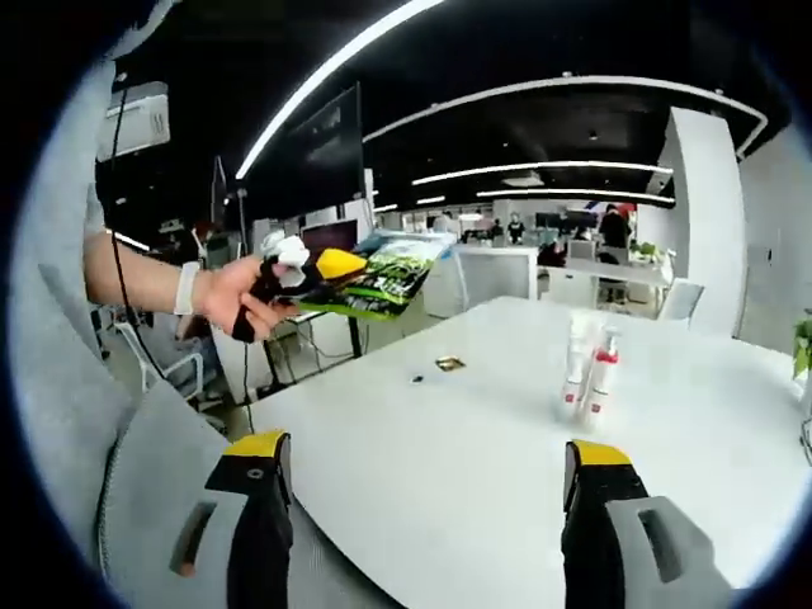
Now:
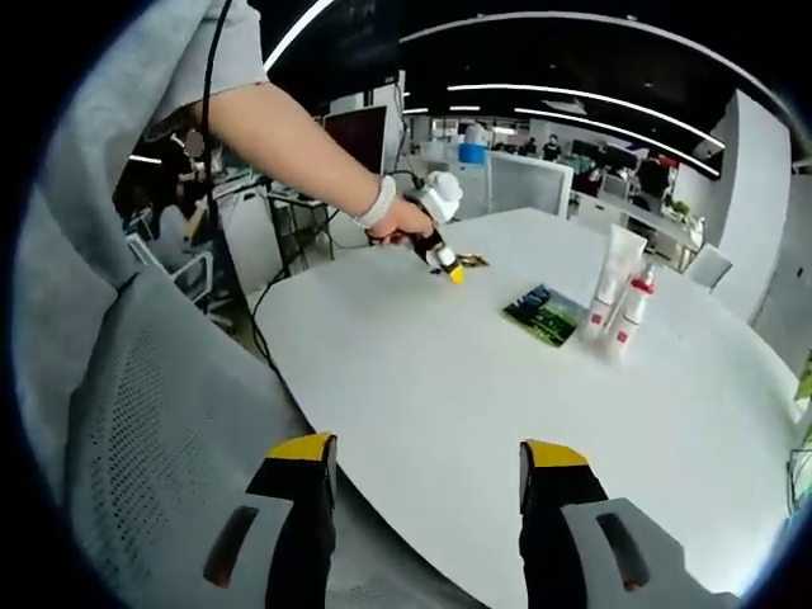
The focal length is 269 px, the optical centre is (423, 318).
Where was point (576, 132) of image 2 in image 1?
[537, 204]
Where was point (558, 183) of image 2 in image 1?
[525, 266]
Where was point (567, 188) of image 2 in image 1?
[534, 269]
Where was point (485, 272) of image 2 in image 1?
[462, 372]
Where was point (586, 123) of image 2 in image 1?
[545, 193]
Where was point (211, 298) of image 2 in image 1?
[202, 398]
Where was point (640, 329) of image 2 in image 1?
[614, 393]
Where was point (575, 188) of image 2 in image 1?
[543, 263]
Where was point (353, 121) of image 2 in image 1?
[326, 231]
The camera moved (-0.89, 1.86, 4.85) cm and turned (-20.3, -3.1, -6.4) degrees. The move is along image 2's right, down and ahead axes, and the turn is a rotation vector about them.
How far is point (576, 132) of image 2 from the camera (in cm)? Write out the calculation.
Match in image 1: (537, 204)
Lens distortion: too large to triangulate
Depth ~ 358.6 cm
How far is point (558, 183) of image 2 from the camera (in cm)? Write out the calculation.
Match in image 1: (525, 266)
Lens distortion: too large to triangulate
Depth ~ 100.7 cm
